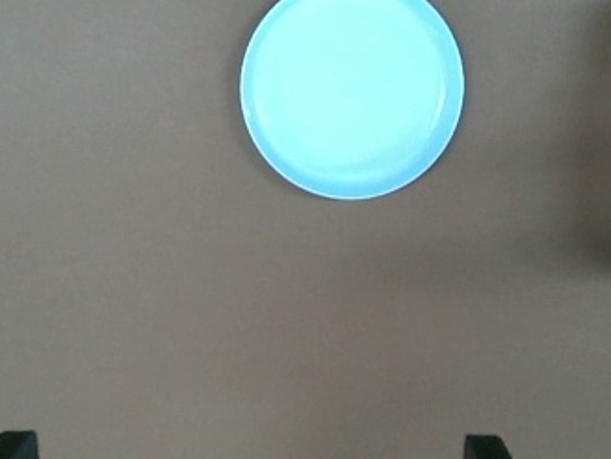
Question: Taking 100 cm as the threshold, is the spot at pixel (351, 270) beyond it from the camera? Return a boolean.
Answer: False

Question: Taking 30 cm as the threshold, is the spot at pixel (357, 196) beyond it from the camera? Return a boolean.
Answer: True

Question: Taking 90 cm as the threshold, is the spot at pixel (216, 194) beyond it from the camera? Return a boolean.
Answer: False

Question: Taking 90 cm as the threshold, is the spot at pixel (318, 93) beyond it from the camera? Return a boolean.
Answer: False

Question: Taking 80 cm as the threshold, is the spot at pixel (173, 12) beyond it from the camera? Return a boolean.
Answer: False

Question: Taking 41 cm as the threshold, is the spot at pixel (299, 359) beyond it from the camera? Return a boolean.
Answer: True

